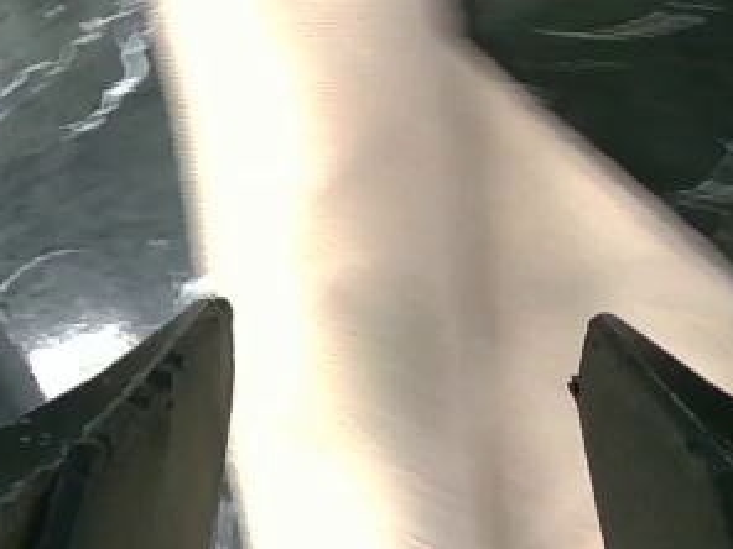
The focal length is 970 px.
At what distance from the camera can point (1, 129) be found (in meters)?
0.222

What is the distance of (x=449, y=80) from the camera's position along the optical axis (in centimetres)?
18.1

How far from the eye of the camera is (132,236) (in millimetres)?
221

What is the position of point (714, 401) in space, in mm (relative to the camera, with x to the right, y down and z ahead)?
(37, 14, 103)

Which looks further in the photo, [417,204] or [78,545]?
[417,204]

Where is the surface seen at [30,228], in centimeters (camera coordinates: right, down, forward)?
(-7.8, -1.1, 22.9)

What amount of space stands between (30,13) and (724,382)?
0.539ft

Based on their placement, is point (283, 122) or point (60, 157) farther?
point (60, 157)

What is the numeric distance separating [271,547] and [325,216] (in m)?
0.079

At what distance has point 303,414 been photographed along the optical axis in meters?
0.196

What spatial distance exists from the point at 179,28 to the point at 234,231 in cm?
3.8

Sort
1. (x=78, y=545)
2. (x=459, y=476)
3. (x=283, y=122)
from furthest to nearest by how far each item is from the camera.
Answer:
(x=459, y=476) → (x=283, y=122) → (x=78, y=545)

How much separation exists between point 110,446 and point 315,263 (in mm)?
87

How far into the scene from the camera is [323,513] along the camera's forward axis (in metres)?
0.204

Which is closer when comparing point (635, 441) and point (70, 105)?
point (635, 441)

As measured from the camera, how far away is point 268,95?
0.167 m

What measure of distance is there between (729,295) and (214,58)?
105 millimetres

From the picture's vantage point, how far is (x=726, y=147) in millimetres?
174

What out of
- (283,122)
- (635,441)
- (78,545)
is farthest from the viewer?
(283,122)

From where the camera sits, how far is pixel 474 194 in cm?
19.0

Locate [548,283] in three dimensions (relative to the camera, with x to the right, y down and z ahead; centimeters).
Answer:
(3.6, 0.2, 19.3)

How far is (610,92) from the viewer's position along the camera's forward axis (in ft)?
0.581

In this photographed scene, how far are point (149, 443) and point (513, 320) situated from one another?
10.5 centimetres
